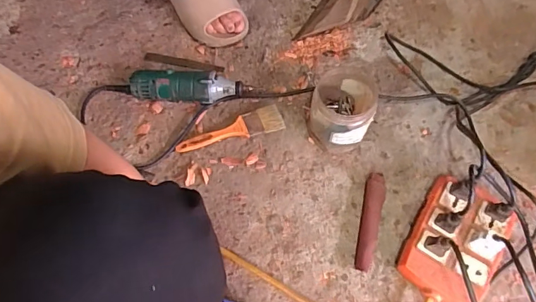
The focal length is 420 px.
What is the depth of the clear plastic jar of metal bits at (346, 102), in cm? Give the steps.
Edges: (342, 66), (342, 149)
Real size across the line of sight ~ 13.2 cm
Apparent size = 149 - 66 = 83 px
Distance = focal length * real size / apparent size = 420 * 13.2 / 83 = 66.8 cm
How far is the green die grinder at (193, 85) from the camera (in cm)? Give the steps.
Edges: (128, 82), (242, 90)
Real size across the line of sight ~ 19.8 cm
Apparent size = sqrt((242 - 128)**2 + (90 - 82)**2) = 114 px
Distance = focal length * real size / apparent size = 420 * 19.8 / 114 = 72.9 cm
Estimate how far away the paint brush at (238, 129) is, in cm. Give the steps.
Edges: (176, 147), (283, 118)
Real size across the line of sight ~ 18.6 cm
Apparent size = sqrt((283 - 176)**2 + (147 - 118)**2) = 111 px
Distance = focal length * real size / apparent size = 420 * 18.6 / 111 = 70.4 cm
